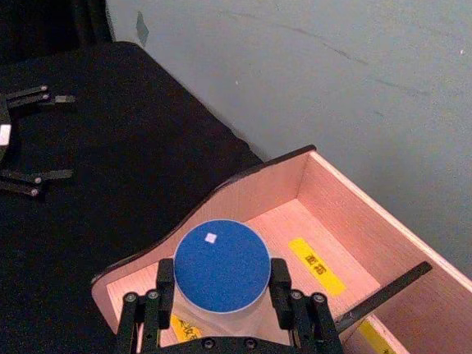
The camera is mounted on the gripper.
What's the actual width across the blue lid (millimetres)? roughly 45 millimeters
